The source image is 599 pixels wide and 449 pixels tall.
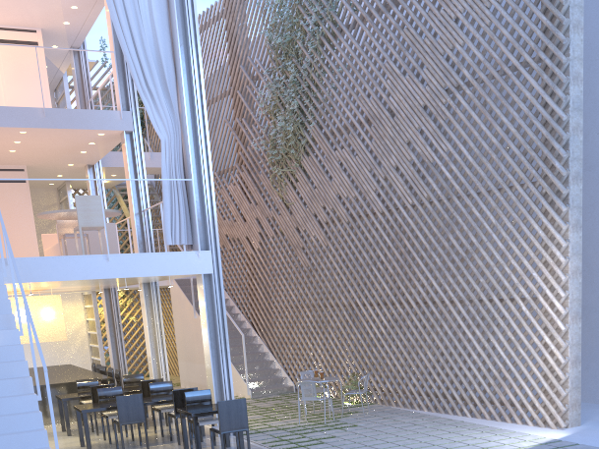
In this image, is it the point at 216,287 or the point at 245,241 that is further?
the point at 245,241

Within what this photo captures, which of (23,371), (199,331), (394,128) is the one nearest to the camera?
(23,371)

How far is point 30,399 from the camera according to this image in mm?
4675

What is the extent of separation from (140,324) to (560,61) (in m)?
8.43

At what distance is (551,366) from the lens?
5673 millimetres

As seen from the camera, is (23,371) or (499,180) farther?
(499,180)

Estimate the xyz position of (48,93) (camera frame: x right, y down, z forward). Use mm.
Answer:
(-2497, -1189, 9113)

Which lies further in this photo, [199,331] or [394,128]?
[199,331]

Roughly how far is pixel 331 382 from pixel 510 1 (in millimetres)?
3710

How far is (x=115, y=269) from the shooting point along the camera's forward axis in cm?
597

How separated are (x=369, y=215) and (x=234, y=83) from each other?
2881 mm

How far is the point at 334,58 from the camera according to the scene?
7925 millimetres

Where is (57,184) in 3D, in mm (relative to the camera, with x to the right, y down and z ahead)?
(-3030, -412, 11062)

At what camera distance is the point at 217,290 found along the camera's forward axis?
6.26 meters

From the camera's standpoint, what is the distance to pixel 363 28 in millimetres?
7537

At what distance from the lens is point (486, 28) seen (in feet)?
20.5

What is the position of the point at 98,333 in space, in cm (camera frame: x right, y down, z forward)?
(-259, 140, 1070)

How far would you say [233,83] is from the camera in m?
9.76

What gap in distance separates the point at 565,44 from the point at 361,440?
287 centimetres

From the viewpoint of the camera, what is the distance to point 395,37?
282 inches

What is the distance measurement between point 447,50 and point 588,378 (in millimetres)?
2772

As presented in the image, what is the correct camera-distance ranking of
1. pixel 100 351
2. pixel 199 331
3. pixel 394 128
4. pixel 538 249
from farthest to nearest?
1. pixel 100 351
2. pixel 199 331
3. pixel 394 128
4. pixel 538 249

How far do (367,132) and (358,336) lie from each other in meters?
1.76
